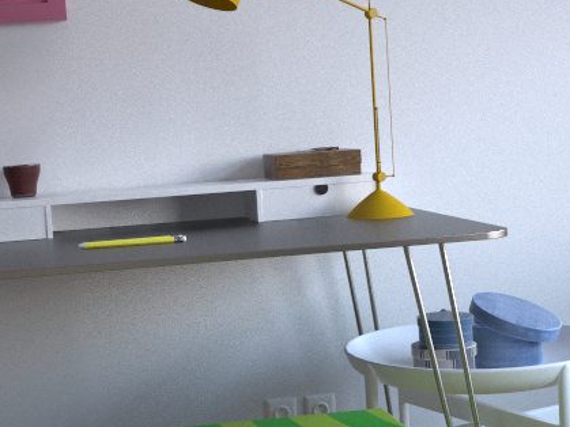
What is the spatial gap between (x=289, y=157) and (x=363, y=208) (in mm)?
237

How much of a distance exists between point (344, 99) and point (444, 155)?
31cm

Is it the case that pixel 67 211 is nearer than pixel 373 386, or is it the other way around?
pixel 373 386

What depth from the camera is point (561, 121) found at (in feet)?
10.8

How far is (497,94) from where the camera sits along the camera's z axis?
3.24m

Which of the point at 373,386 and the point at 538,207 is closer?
the point at 373,386

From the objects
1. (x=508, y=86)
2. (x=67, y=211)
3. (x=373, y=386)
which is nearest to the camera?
(x=373, y=386)

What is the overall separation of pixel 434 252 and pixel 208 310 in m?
0.62

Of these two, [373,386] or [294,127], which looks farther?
[294,127]

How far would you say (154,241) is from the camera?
8.40ft

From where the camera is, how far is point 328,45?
3.14m

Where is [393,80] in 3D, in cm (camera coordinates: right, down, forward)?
(28, -35, 319)

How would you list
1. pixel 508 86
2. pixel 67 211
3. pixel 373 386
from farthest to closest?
pixel 508 86, pixel 67 211, pixel 373 386

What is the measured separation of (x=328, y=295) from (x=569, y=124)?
79 centimetres

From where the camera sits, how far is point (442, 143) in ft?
10.6

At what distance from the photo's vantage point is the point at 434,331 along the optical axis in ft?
8.75

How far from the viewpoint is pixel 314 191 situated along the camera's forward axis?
296 centimetres

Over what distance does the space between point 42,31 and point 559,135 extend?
54.7 inches

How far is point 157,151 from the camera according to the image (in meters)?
3.07

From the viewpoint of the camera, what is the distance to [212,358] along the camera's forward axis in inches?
124

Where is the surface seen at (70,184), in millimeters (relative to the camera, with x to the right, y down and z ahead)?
(-547, -75, 3034)

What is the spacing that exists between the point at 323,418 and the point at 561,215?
48.3 inches

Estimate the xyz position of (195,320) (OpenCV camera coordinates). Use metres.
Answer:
(-0.23, 0.28, 3.12)
